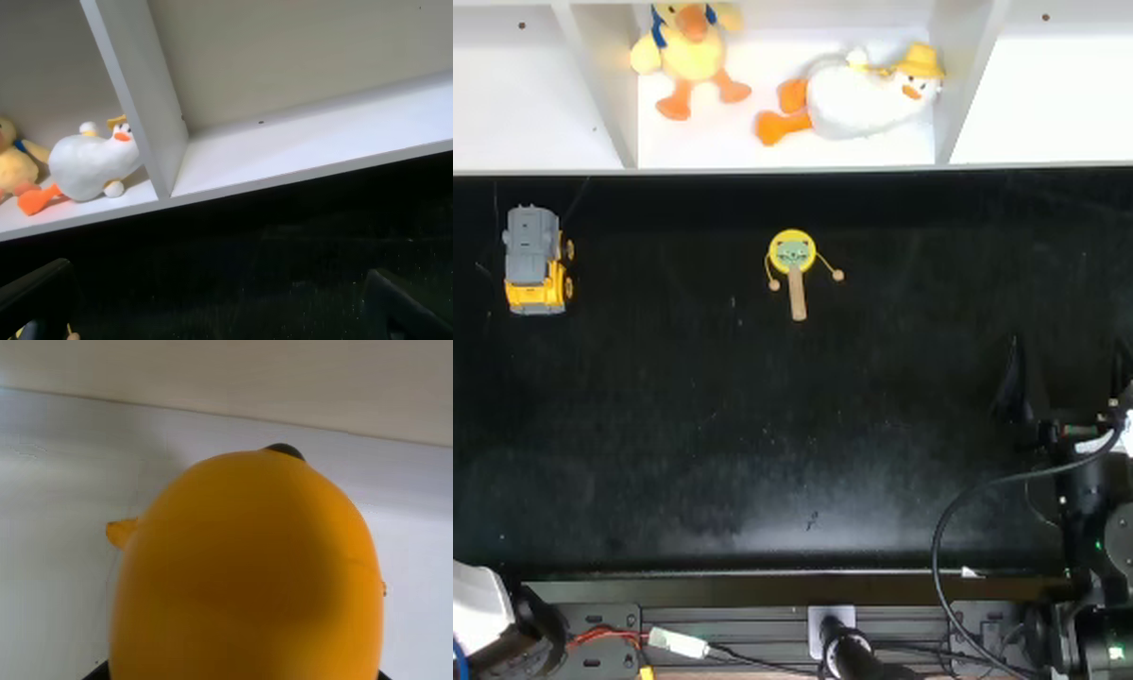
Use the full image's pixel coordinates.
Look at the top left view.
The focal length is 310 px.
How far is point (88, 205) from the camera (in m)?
0.35
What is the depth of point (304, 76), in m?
0.45
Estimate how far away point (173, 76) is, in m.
0.44
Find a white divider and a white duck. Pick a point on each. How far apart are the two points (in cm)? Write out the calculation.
White divider: at (144, 94), depth ≈ 31.5 cm
White duck: at (92, 165), depth ≈ 33.6 cm
Gap in the image plane ≈ 9.5 cm
Depth gap = 33.6 - 31.5 = 2.1 cm
Total distance = √(gap in the image plane² + depth gap²) = √(9.5² + 2.1²) = 9.7 cm
